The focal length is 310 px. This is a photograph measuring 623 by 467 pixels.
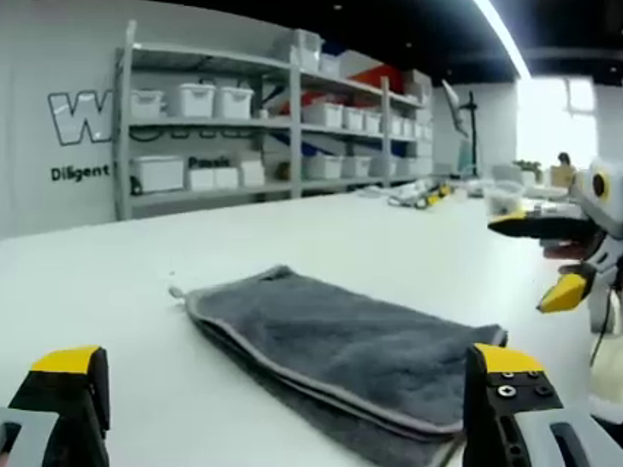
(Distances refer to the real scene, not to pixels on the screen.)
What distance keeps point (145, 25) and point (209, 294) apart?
2954 mm

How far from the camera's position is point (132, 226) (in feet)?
2.760

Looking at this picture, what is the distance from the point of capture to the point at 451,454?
161 millimetres

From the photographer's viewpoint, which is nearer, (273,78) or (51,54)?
(51,54)

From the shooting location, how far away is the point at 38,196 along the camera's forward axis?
1769 millimetres

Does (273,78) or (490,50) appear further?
(490,50)

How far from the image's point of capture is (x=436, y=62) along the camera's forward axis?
4.612 metres

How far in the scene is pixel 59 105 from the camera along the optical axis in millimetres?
1725

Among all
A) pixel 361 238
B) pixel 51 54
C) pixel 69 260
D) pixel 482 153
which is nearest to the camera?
pixel 69 260

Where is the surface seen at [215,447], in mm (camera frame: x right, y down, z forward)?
(-64, 155, 175)

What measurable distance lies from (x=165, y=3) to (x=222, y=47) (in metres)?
0.796

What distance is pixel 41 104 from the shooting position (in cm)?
160.4

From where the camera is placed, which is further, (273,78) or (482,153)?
(482,153)

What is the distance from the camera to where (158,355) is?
0.899ft

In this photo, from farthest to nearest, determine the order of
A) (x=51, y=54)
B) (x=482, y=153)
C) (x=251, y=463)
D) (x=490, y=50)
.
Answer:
(x=482, y=153) → (x=490, y=50) → (x=51, y=54) → (x=251, y=463)

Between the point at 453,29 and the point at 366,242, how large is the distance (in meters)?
4.459

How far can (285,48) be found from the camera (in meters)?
2.861

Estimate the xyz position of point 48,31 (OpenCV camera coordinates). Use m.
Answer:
(-2.163, -1.675, 1.428)

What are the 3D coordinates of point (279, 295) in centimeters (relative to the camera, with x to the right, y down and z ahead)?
(-4.0, 7.9, 38.5)

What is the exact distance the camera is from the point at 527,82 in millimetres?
4146

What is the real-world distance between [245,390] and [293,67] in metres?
2.839

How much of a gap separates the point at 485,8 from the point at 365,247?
320.0 centimetres

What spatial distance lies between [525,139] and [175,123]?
220.16 inches
